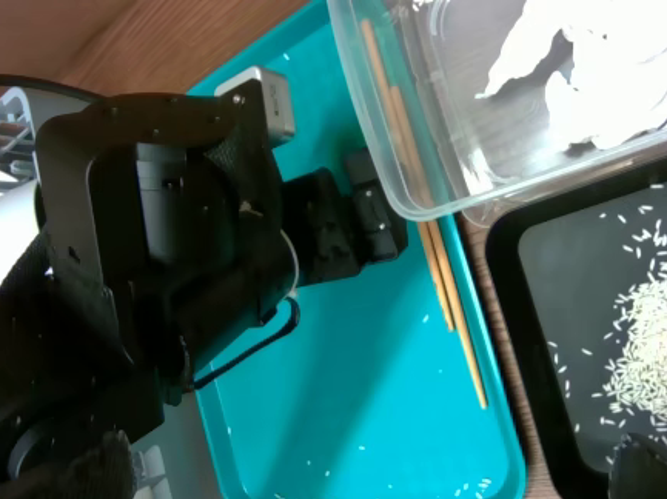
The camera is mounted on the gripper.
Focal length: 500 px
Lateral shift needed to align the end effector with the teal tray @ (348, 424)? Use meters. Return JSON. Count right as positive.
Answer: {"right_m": -0.02}
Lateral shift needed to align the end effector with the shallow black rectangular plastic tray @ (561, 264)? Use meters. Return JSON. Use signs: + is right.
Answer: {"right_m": 0.12}
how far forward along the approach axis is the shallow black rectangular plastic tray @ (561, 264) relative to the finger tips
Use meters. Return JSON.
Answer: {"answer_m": 0.22}
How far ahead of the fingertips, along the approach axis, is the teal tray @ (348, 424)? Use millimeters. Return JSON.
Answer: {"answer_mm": 254}
